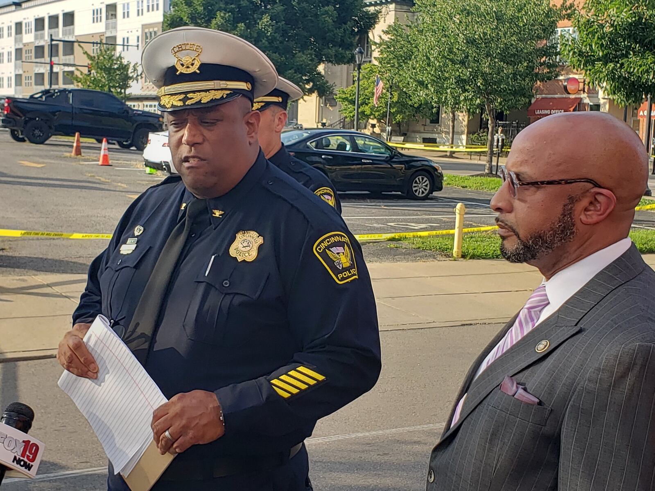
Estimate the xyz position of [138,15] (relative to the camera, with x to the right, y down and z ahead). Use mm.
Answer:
(-17114, -20777, 74188)

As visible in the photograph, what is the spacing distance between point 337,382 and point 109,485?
816mm

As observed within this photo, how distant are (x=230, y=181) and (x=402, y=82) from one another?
37.8m

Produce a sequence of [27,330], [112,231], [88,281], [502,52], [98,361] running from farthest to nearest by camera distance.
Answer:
[502,52] → [112,231] → [27,330] → [88,281] → [98,361]

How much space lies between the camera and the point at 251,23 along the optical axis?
45750mm

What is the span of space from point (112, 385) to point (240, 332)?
0.39m

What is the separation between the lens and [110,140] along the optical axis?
2945cm

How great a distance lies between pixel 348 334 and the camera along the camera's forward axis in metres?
2.14

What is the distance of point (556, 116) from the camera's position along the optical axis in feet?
6.27

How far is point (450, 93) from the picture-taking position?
27.0 m

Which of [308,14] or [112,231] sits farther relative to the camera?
[308,14]

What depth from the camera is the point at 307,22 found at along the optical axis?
4600 cm

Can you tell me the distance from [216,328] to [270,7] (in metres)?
45.4

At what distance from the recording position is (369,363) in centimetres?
219

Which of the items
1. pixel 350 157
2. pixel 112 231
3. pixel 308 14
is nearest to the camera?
pixel 112 231

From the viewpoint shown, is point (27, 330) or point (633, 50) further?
point (633, 50)

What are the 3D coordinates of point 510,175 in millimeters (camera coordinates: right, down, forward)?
(439, -168, 1971)

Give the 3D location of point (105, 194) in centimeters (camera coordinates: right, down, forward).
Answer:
(-433, -100, 1599)

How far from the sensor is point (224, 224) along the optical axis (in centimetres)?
233

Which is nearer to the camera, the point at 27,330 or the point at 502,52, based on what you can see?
the point at 27,330

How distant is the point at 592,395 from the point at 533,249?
459mm

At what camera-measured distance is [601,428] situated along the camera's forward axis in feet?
5.03

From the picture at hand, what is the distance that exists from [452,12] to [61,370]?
23472 millimetres
